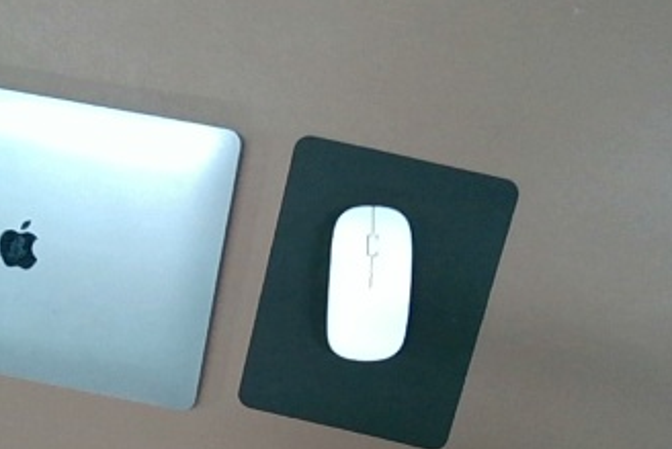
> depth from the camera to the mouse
0.564 meters
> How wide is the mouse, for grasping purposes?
0.056 meters
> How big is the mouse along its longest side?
0.112 meters
